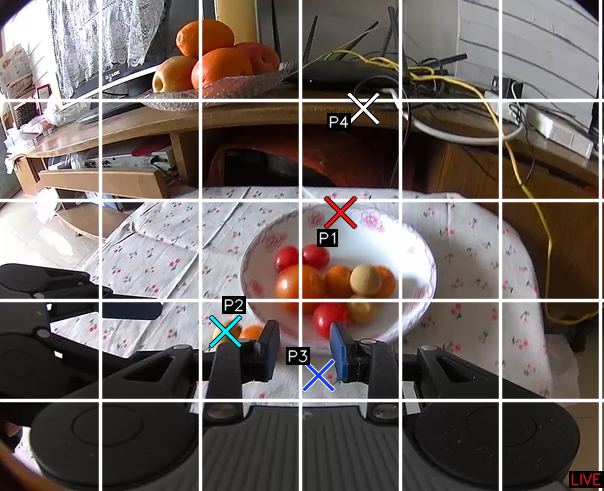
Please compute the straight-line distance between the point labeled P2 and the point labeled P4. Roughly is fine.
approx. 0.28 m
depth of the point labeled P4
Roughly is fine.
approx. 0.28 m
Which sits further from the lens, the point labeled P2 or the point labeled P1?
the point labeled P1
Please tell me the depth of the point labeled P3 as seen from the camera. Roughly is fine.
approx. 0.21 m
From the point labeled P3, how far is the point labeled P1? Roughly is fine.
approx. 0.18 m
